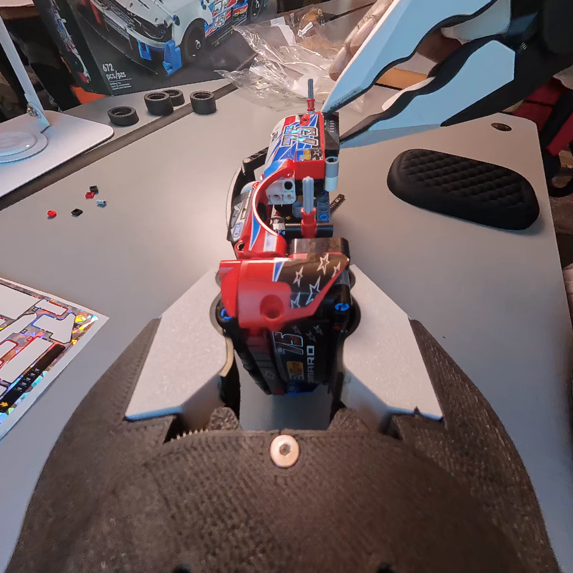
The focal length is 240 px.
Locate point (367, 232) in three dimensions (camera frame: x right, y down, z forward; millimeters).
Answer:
(95, -64, 282)

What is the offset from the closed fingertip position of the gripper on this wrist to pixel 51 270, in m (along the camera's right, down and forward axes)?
(-0.223, -0.001, 0.076)

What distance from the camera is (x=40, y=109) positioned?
359 millimetres

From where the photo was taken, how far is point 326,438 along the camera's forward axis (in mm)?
52

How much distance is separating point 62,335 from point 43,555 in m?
0.206

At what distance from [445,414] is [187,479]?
0.061 metres

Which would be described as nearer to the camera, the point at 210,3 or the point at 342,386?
the point at 342,386

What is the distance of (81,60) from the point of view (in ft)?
1.388

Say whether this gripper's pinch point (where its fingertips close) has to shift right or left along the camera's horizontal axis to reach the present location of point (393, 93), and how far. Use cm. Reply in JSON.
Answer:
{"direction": "right", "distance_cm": 23.9}

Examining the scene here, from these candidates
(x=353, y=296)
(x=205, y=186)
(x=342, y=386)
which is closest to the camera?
(x=342, y=386)

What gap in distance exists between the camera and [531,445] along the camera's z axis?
0.545 ft

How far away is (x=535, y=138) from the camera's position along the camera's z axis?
17.45 inches

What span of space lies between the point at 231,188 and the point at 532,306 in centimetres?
29.7

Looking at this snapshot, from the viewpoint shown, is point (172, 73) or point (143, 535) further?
point (172, 73)

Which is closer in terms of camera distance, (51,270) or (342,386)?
(342,386)

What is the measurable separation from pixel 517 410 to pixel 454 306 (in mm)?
90

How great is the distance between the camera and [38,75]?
1473mm

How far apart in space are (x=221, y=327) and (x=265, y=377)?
0.051 m

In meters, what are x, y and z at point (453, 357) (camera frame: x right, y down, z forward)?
(0.139, 0.059, 0.200)

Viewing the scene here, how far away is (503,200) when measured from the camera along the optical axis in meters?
0.295

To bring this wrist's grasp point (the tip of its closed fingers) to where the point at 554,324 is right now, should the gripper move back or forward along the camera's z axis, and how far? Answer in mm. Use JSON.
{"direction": "forward", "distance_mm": 69}

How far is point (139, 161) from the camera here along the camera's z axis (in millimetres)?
341

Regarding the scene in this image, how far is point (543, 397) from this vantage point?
0.185 metres

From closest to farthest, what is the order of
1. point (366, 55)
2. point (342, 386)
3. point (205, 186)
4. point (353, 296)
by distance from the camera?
1. point (342, 386)
2. point (353, 296)
3. point (366, 55)
4. point (205, 186)

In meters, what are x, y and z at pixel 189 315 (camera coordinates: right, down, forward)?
(-0.037, 0.011, 0.092)

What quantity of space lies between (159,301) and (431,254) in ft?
0.930

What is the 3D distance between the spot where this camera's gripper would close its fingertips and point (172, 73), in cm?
58.4
